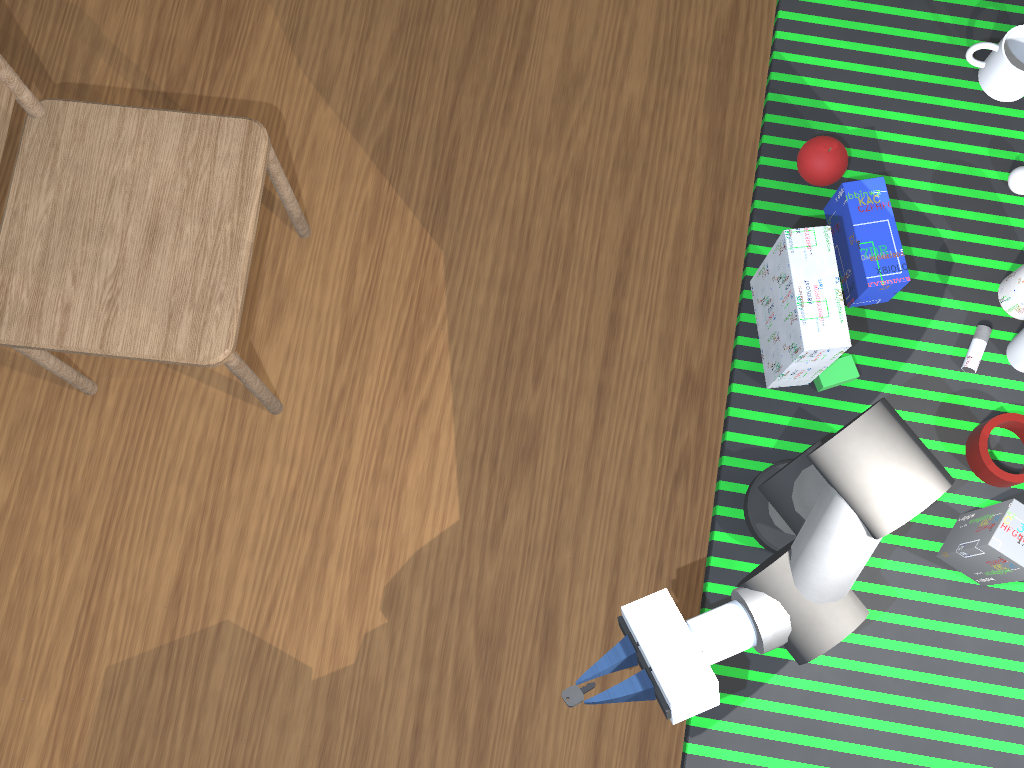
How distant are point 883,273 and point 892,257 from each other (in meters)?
0.028

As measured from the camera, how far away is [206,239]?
185.8cm

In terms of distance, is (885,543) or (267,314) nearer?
(885,543)

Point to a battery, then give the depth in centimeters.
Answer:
(976, 349), 162.2 centimeters

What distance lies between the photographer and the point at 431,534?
220.4 centimetres

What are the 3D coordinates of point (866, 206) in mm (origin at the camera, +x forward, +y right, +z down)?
(1589, 504, -252)

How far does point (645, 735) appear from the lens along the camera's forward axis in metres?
2.117

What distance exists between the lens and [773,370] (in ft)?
5.185

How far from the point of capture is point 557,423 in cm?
225.7

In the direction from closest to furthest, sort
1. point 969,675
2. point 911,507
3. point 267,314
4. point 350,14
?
point 911,507, point 969,675, point 267,314, point 350,14

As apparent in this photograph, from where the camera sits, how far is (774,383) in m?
1.598

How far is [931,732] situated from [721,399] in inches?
34.86

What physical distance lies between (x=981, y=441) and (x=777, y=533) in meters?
0.316

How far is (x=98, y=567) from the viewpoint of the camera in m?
2.185

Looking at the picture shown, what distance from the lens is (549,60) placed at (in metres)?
2.447

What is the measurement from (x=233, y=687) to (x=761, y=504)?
113.0 cm

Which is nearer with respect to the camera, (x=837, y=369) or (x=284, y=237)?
(x=837, y=369)

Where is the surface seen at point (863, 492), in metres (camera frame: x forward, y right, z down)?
(1.141, 0.359, 0.111)
